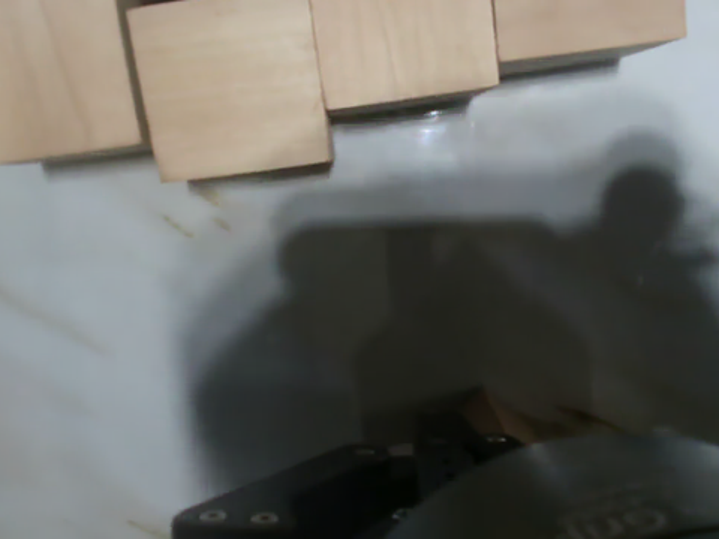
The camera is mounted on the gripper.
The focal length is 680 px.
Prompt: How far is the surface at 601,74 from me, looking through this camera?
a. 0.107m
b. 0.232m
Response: b. 0.232m

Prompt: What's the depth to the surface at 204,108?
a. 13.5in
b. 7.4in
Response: b. 7.4in

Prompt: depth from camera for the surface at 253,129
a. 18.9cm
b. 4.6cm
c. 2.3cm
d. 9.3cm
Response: a. 18.9cm

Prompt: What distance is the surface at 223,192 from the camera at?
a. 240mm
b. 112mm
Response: a. 240mm

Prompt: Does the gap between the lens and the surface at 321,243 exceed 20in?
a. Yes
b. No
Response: b. No

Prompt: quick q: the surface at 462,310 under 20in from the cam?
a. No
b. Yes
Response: b. Yes

